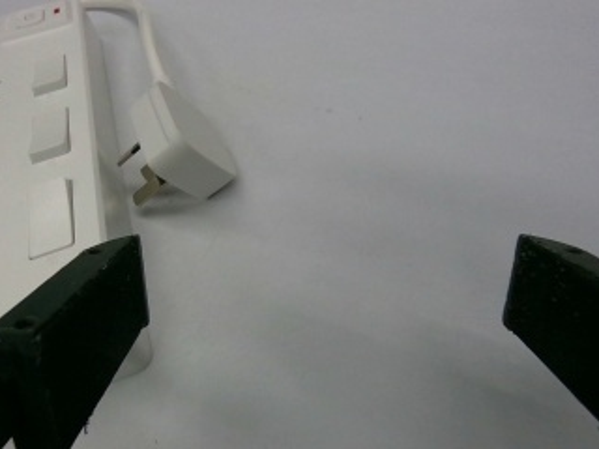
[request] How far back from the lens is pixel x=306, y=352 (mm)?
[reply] About 120 mm.
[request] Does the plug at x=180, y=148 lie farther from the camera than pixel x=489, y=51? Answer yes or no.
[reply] No.
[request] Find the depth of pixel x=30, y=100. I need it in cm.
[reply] About 16.6 cm.
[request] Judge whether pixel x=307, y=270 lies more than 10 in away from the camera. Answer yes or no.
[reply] No.
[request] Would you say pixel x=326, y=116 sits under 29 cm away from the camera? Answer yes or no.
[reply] Yes.
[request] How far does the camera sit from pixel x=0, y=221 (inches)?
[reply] About 5.0 in.
